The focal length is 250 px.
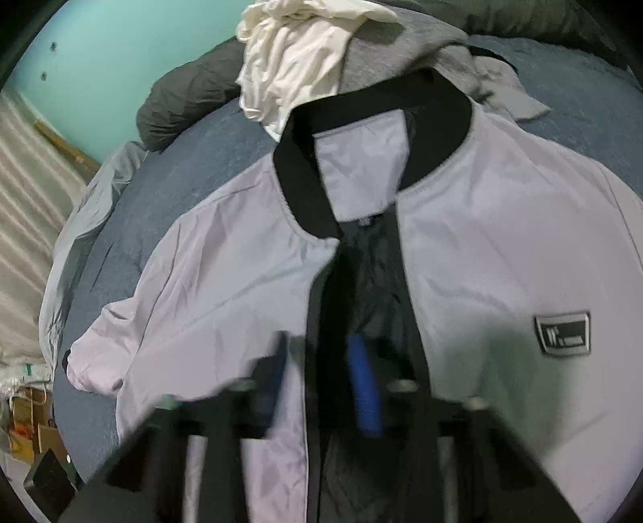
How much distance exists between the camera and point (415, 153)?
0.16 metres

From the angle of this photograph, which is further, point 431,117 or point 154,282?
point 154,282

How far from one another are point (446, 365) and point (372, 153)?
16.6 cm

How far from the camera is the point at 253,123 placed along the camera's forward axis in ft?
1.28

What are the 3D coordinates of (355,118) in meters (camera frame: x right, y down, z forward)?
(0.032, -0.144, 0.192)

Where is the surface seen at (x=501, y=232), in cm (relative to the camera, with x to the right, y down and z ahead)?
(10.8, -2.5, 11.6)

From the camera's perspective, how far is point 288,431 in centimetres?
12.7

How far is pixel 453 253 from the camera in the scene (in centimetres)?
13.1

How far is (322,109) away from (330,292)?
179 millimetres

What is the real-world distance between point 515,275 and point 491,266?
0.02 m

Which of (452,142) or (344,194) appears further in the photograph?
(344,194)

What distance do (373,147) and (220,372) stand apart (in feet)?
0.70

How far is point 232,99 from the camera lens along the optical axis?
572 millimetres

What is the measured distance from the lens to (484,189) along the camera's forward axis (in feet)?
0.42

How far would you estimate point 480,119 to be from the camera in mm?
133

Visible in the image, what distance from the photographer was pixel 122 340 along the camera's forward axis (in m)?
0.22

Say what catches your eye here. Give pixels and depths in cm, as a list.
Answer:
- black collar (297, 176): 21.2 cm

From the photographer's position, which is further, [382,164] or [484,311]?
[382,164]
